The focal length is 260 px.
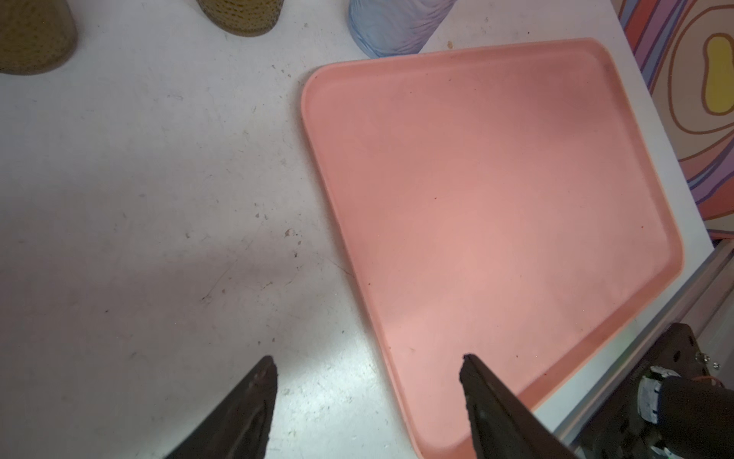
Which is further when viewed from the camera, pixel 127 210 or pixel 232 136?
pixel 232 136

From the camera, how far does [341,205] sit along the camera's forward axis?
0.573 ft

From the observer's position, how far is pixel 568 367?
0.21 m

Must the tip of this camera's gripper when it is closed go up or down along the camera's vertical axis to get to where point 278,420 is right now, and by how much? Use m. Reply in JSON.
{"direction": "down", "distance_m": 0.052}

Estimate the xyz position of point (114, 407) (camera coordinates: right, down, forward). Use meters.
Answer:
(-0.120, 0.081, 0.122)

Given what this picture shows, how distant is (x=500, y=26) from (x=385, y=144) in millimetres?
194

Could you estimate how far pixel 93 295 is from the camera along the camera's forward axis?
12.5 cm

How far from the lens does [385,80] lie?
0.667 ft

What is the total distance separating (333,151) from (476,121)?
13.6 centimetres

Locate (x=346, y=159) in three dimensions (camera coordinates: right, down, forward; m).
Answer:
(-0.015, -0.043, 0.181)

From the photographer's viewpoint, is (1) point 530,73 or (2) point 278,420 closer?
(2) point 278,420

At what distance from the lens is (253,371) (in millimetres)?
82

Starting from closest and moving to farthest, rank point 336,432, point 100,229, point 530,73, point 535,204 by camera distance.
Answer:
point 100,229 < point 336,432 < point 535,204 < point 530,73

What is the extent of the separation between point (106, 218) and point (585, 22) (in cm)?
50.6

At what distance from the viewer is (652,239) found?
0.30 metres

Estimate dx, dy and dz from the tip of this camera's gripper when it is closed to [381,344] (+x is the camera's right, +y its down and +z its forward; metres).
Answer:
(0.008, 0.022, 0.070)

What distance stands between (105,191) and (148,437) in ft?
0.38

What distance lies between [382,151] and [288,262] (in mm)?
100

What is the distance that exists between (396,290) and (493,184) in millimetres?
126

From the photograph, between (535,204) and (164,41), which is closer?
(164,41)

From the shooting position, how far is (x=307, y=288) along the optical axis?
6.27 inches

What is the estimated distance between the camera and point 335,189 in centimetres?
17.5

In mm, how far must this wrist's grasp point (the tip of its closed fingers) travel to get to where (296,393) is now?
79

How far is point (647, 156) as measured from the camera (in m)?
0.30

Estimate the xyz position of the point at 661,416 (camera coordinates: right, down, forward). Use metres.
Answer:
(0.250, 0.153, 0.219)

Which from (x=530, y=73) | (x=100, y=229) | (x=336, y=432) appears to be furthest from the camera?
(x=530, y=73)

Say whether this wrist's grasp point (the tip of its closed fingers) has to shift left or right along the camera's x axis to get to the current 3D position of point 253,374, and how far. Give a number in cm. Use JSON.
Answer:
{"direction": "left", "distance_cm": 3.7}
